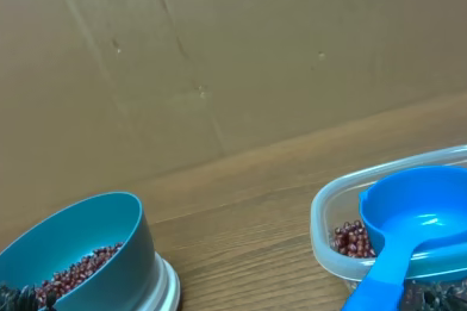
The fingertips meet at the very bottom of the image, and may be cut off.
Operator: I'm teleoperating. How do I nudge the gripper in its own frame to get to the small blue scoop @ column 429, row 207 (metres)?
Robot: 0.157 m right, 0.083 m down and 0.192 m forward.
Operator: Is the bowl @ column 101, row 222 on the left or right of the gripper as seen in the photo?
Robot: Left.
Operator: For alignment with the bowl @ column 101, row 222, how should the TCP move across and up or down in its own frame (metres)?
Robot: 0.141 m left and 0.157 m down.
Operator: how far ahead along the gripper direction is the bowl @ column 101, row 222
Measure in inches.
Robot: Around 11.3 in.
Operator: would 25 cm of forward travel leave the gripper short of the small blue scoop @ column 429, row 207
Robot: No.
